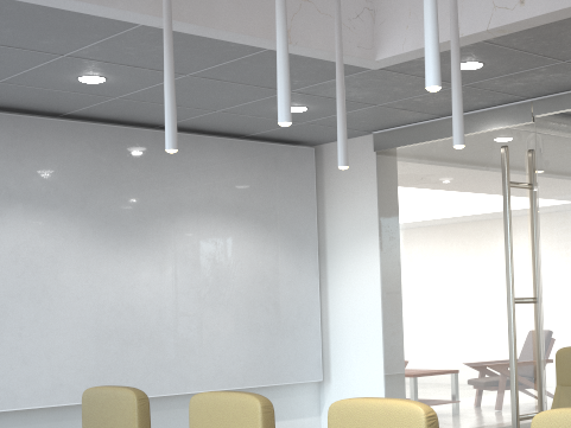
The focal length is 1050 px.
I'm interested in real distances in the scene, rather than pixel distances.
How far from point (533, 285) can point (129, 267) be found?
11.9 ft

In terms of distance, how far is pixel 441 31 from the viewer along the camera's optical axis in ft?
23.5

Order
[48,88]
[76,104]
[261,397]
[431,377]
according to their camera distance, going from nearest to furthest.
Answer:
1. [261,397]
2. [48,88]
3. [76,104]
4. [431,377]

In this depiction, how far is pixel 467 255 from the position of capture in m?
9.71

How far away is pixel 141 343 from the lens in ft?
31.7

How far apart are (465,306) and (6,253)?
13.4 feet

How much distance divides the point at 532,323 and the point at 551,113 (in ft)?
6.04

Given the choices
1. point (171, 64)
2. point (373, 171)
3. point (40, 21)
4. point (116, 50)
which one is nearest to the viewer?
point (171, 64)

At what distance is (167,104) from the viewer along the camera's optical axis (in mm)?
6079

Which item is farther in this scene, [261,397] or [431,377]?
[431,377]

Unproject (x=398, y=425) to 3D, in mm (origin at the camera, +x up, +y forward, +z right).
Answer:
(-636, 3125, 339)

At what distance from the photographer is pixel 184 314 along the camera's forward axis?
32.8 ft

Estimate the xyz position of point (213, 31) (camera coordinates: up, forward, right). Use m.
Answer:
(1.15, 6.81, -0.45)

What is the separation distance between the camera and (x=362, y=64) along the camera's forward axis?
306 inches

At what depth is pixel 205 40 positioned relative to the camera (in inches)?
279

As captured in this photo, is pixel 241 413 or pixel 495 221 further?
pixel 495 221

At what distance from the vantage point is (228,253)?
10.4 metres

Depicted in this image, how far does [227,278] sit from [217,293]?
19 cm

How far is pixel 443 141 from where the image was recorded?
9997mm

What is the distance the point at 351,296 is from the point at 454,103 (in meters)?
4.99

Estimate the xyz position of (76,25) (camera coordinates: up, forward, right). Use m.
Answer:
(1.15, 6.69, -1.27)

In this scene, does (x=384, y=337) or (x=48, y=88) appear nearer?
(x=48, y=88)

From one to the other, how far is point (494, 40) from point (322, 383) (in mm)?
5134
